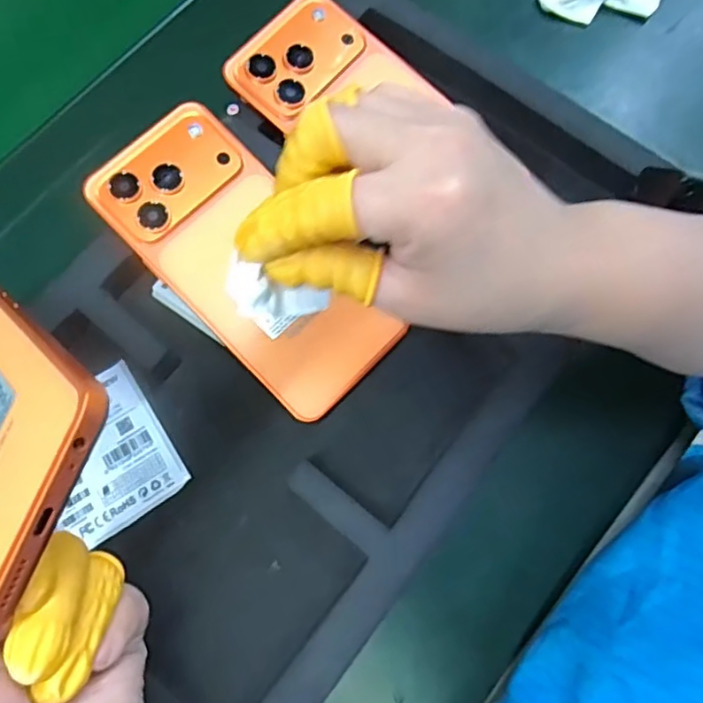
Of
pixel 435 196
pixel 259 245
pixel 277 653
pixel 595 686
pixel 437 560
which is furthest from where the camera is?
pixel 437 560

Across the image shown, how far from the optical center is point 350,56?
0.314 metres

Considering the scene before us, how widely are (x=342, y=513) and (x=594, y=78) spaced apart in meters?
0.296

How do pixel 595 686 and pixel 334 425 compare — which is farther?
pixel 334 425

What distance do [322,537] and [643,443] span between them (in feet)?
0.551

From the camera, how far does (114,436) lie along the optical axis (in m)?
0.292

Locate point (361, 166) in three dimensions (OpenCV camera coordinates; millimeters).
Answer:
(3, -56, 176)

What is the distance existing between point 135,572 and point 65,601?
0.310 feet

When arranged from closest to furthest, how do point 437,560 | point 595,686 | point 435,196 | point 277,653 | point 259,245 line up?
point 435,196
point 259,245
point 595,686
point 277,653
point 437,560

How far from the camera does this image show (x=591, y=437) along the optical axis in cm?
31.1

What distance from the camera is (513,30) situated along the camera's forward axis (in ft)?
1.176

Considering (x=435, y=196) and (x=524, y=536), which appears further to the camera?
(x=524, y=536)

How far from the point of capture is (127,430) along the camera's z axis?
0.964 feet

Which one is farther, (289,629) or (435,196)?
(289,629)

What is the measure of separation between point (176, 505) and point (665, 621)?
0.206 metres

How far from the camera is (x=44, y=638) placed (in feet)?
0.582

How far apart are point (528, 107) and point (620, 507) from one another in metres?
0.213

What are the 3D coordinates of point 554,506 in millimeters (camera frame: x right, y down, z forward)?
(102, 77, 304)

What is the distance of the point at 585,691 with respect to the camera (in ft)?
0.707

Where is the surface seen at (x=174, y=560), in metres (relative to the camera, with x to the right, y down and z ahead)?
(-0.082, 0.097, 0.279)

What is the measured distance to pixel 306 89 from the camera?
0.998ft

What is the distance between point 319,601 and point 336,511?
46 millimetres

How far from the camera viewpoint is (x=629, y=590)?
0.219 meters
